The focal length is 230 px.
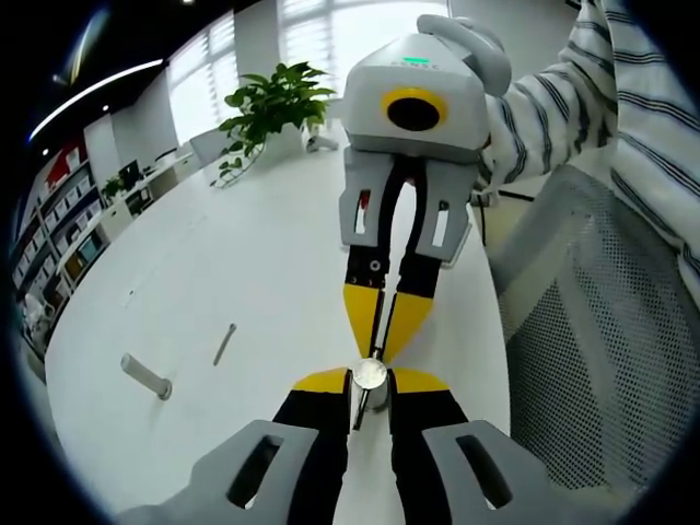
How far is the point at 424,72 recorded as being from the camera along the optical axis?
63 millimetres

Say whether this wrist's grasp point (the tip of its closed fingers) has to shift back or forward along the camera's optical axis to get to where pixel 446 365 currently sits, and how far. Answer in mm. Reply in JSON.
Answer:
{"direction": "forward", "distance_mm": 64}

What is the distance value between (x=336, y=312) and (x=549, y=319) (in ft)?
0.763

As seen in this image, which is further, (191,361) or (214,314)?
(214,314)

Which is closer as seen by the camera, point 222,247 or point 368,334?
point 368,334

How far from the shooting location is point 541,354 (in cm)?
18.3

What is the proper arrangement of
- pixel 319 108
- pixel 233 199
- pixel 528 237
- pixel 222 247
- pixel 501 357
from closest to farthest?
pixel 501 357 < pixel 528 237 < pixel 222 247 < pixel 233 199 < pixel 319 108

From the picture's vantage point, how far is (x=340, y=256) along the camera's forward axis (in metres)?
0.295

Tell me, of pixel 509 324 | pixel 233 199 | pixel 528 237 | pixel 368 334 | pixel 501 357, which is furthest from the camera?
pixel 233 199

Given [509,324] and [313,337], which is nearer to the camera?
[313,337]

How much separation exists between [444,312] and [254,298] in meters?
0.214

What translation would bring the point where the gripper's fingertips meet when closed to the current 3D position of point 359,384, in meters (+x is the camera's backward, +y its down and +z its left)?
(-0.004, 0.008, 0.007)

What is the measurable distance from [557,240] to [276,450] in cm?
28.7

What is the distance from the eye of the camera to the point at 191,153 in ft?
7.090

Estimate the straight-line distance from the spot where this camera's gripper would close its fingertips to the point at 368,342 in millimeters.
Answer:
21

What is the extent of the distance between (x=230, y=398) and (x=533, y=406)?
0.995 feet

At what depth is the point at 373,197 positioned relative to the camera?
129 millimetres

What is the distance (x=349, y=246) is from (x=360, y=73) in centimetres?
9.1

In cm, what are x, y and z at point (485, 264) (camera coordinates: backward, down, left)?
(-26.7, -0.4, -15.1)

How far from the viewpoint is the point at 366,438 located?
0.458 ft

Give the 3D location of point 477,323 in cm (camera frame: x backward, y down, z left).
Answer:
(-20.8, 5.6, -11.1)

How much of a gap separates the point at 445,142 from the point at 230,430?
0.848 feet

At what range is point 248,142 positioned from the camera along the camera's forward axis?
591mm

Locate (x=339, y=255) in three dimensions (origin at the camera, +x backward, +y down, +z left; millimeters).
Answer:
(-297, -16, 34)

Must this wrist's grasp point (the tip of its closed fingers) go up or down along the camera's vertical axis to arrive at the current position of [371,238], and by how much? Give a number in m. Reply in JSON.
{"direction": "up", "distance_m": 0.074}

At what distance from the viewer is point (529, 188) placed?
173.5cm

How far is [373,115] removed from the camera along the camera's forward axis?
3.44 inches
